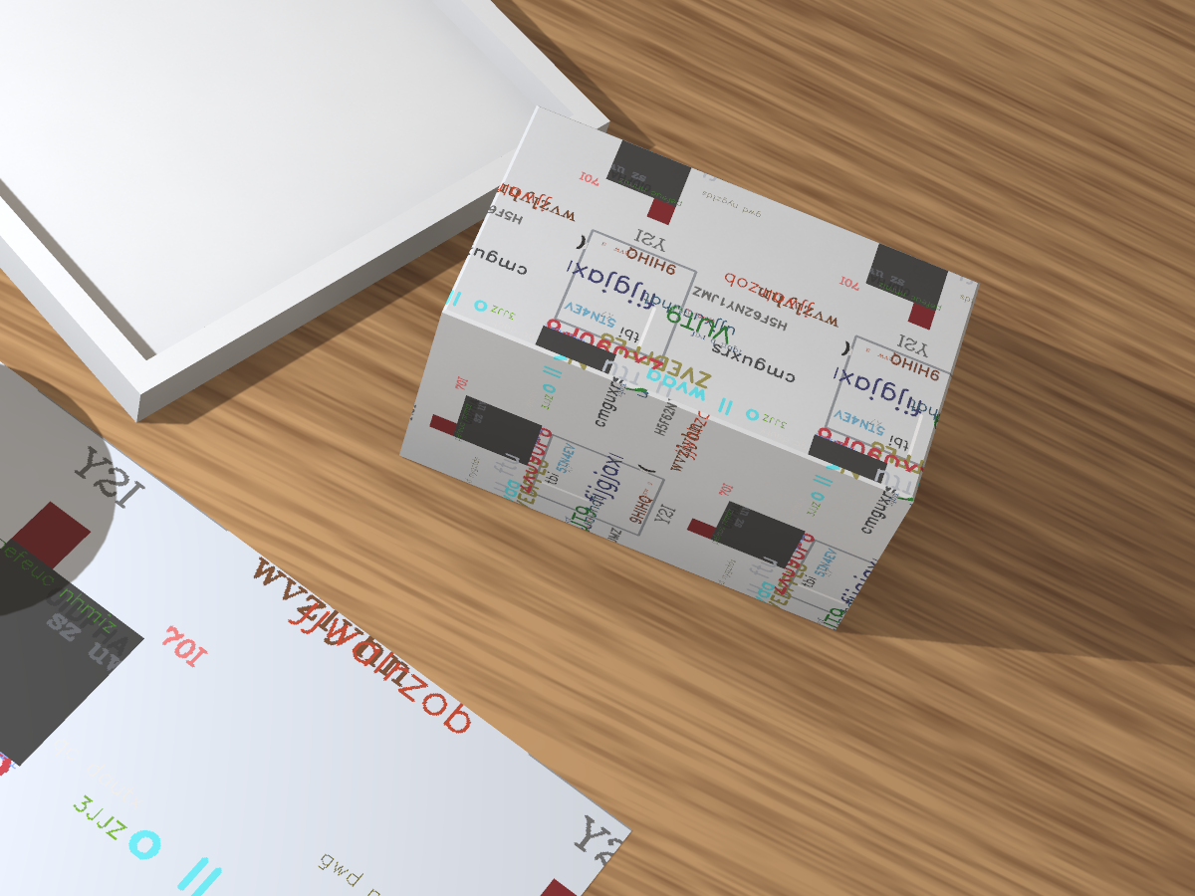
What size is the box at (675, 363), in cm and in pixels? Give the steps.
Physical size ≈ 12.6 cm
Opposite edges: (458, 276), (924, 463)
Size in the image = sqrt((924 - 458)^2 + (463 - 276)^2) = 502 px
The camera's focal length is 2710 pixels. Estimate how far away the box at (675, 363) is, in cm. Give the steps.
Depth = focal length * physical size / size in the image = 2710 * 12.6 / 502 = 68.0 cm
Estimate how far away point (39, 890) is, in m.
0.64
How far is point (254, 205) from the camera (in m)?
0.76
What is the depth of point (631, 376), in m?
0.67
